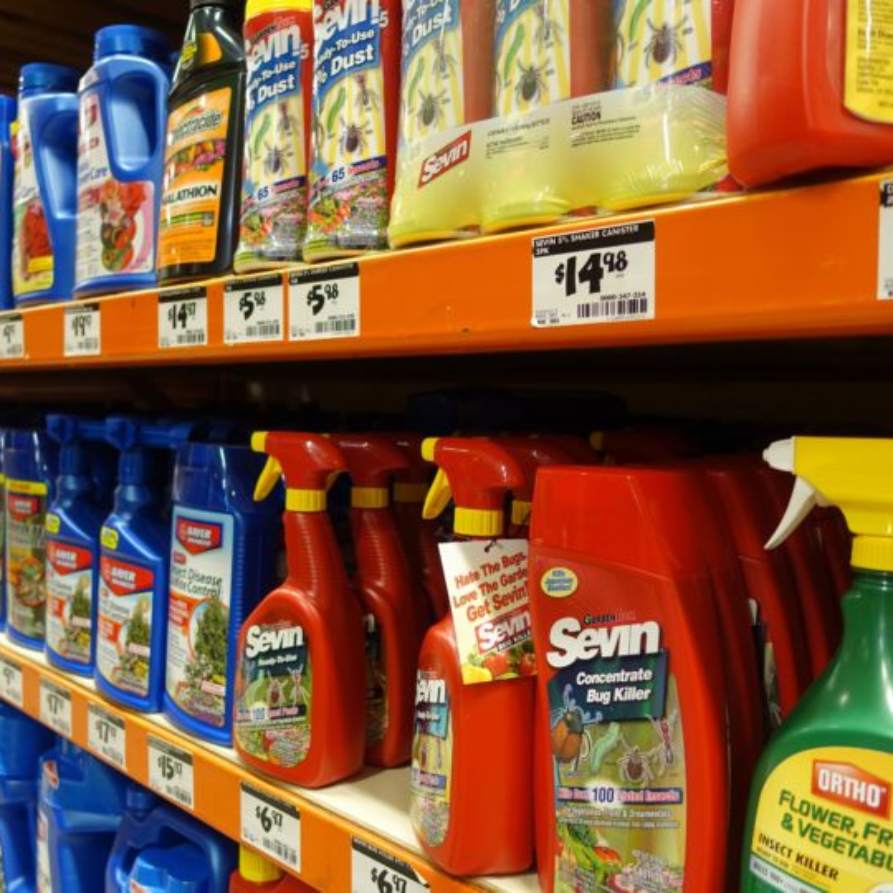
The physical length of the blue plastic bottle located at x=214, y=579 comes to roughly 9.4 in.
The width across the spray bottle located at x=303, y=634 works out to 3.5 in.
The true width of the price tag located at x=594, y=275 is 2.7 in.
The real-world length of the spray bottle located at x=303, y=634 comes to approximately 10.3 in.
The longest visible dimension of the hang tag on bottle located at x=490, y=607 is 3.5 in.
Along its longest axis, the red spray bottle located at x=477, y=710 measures 10.7 in.
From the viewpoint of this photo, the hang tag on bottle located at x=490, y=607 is 29.3 in away.
